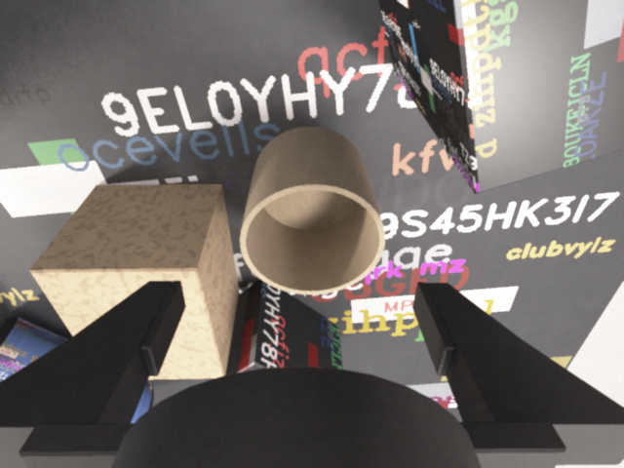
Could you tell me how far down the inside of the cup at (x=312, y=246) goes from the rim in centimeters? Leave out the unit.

4.4

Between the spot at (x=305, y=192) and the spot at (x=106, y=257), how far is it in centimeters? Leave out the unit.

9.2

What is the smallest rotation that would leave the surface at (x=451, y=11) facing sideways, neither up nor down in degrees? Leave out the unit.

1

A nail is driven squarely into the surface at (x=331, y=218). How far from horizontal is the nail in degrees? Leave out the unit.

88

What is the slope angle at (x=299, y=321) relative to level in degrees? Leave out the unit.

90

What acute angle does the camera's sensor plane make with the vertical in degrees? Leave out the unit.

51

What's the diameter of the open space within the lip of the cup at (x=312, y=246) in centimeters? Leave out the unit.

5.4

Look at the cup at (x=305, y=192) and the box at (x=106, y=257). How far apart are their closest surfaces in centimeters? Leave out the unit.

1.6

